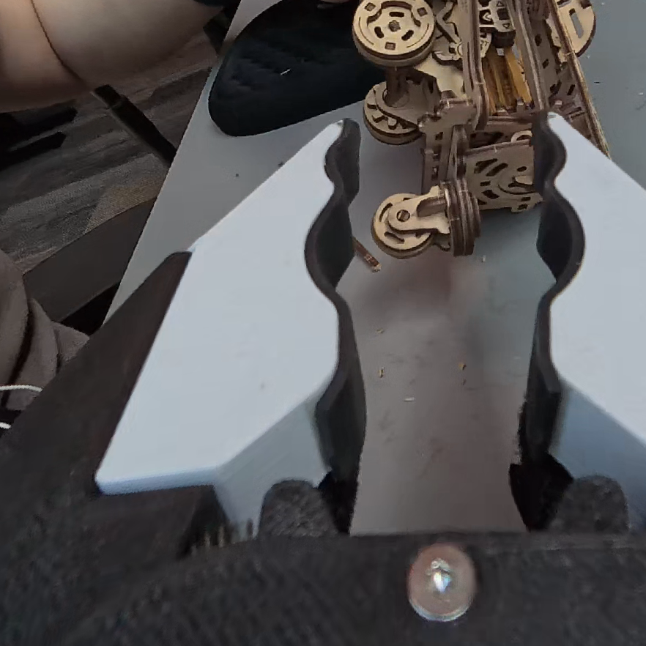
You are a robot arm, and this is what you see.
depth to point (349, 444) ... 0.084 m
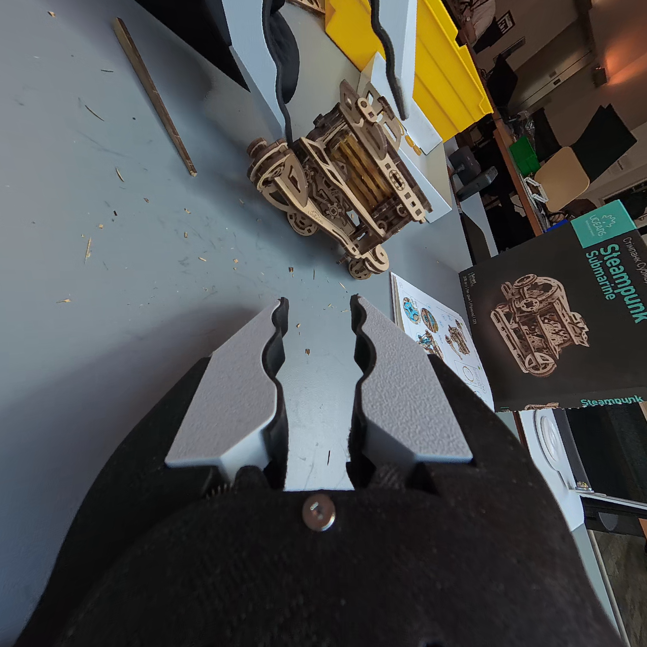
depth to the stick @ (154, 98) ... 0.160 m
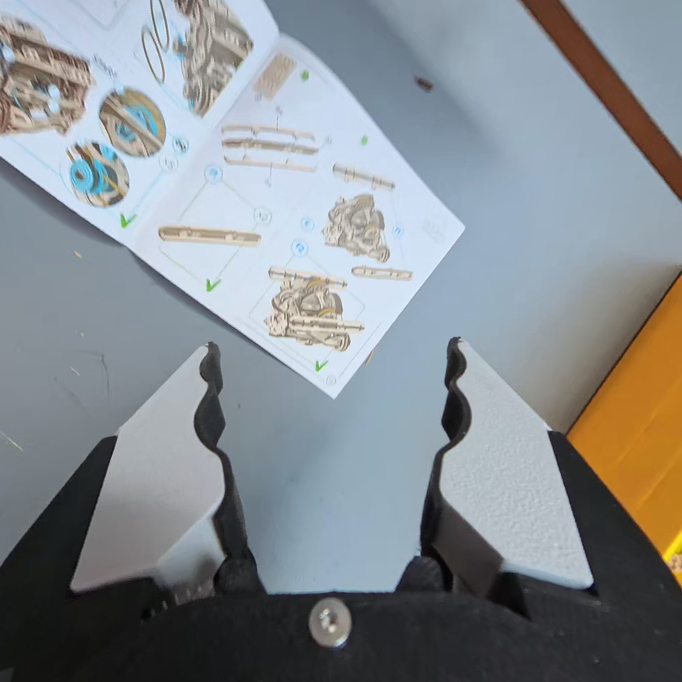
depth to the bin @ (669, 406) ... 0.223 m
